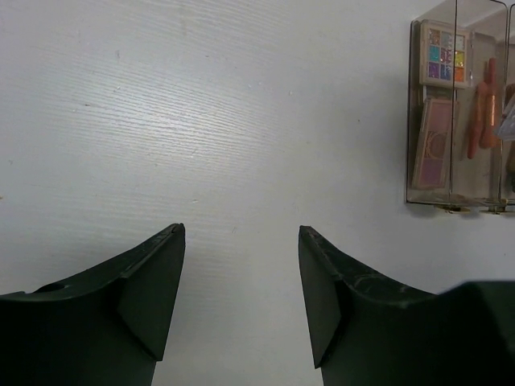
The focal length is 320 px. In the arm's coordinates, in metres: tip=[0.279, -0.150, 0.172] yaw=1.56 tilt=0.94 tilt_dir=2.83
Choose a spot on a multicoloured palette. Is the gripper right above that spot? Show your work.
Multicoloured palette: at (444, 68)
Spot straight below the gripper: (183, 213)
Offset right in the picture ≈ 0.300 m
Offset up in the picture ≈ 0.166 m
Picture right, in the arm's axes = (cos(yaw), sin(yaw)) = (cos(1.56), sin(1.56)) = (0.011, 1.000)
Picture up, in the arm's axes = (-sin(yaw), cos(yaw)) = (-1.000, 0.011)
Move = offset right · picture right + offset up · picture up = 0.300 · (0.011, 1.000) + 0.166 · (-1.000, 0.011) = (-0.163, 0.302) m
Goal = tip + move = (0.279, -0.150) + (-0.163, 0.302) = (0.116, 0.152) m
Length of the move = √((-0.163)² + 0.302²) = 0.343 m
Lined up (within 0.02 m)? 0.343 ≥ 0.02, so no
